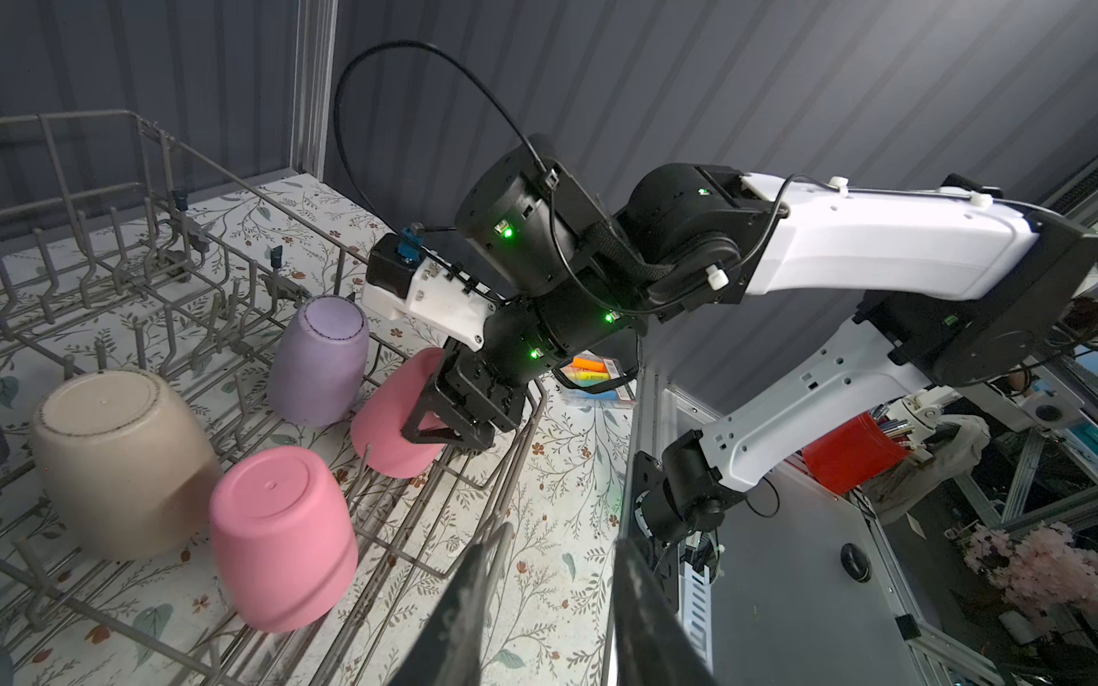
Input: Which is nearer to us in this shot, the pink cup located at (x=279, y=520) or the lavender cup located at (x=322, y=355)?
Output: pink cup
Input: Figure out the length of the pink cup located at (x=279, y=520). I need it in cm. Roughly is fine. Number only.
Output: 12
Input: Along whichever side is longest, how long is the lavender cup located at (x=322, y=355)? I need it in cm. Roughly is fine. Number only.
Output: 12
Input: Say how far the beige cup located at (x=120, y=444) is from the pink cup located at (x=279, y=520). I need it in cm. Roughly is fine. Number only.
Output: 9
